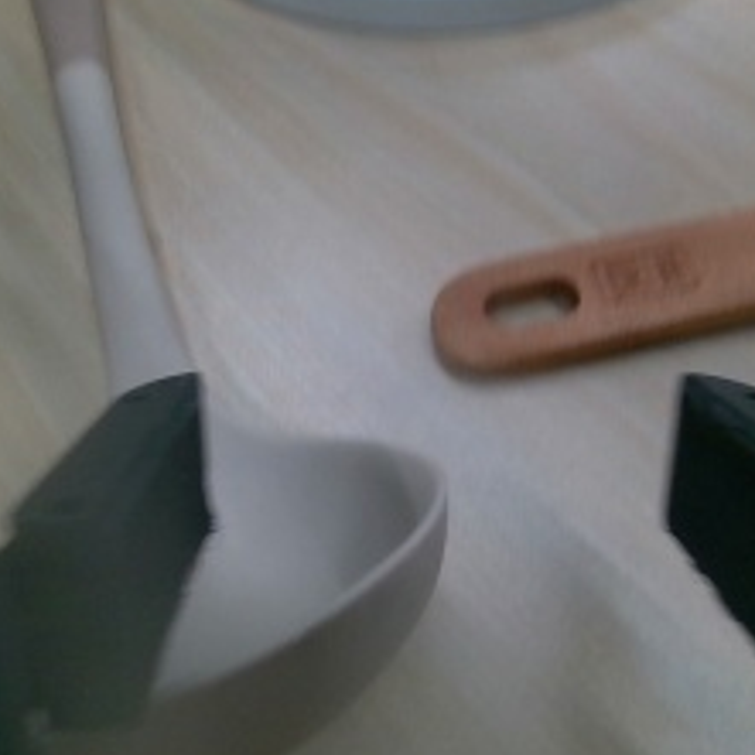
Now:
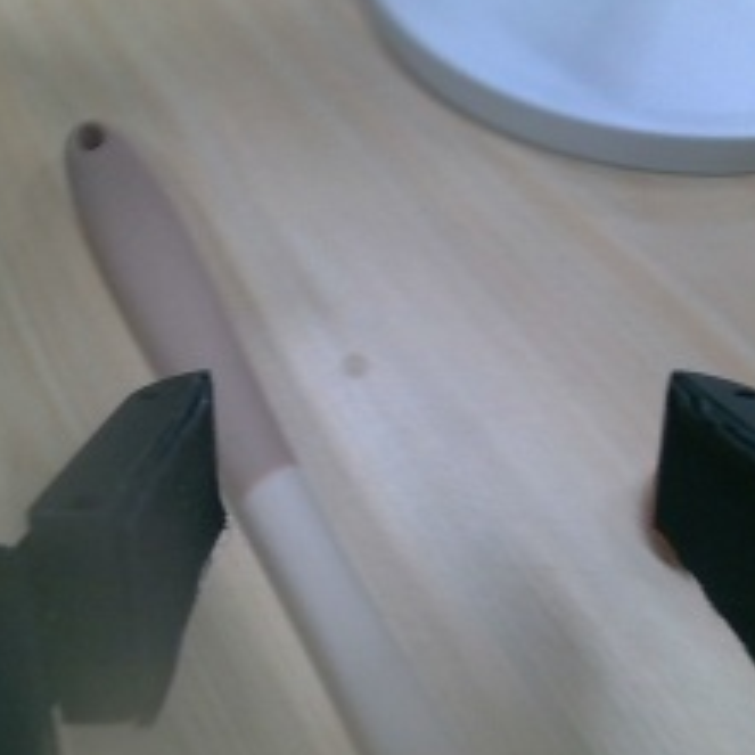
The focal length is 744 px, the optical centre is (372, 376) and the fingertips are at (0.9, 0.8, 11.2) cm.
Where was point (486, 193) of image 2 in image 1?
[278, 72]
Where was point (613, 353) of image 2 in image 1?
[414, 211]
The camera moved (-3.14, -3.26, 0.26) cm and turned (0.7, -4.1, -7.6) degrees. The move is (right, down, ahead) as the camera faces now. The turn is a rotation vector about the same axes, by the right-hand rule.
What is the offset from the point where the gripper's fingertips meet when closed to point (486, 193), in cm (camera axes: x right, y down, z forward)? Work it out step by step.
In image 1: (278, 72)
Lens distortion: small
Corrected for the turn = (278, 72) rotated by (-0.7, 4.1, 7.6) degrees = (372, 78)
Shift in y = 78 - 193 = -115 px
Pixels from centre = 78 - 376 = -298 px
Depth = (focal length * move down - pixels from centre * move ahead) / shift = (744 * (-3.26) - (-298) * 0.26) / (-115) = (-2425.44 - (-77.48)) / (-115) = -2347.96 / (-115) = 20.4 cm
Right of the camera = (x - centre x) * depth / focal length = (486 - 372) * 20.4 / 744 = 3.1 cm
Down from the camera = (y - centre y) * depth / focal length = (193 - 376) * 20.4 / 744 = -5.0 cm
From the fingertips = (right, down, depth) - fingertips = (3.1, -5.0, 20.4) - (0.9, 0.8, 11.2) = (2.2, -5.8, 9.2) cm
Is that point where the fingertips would close? no
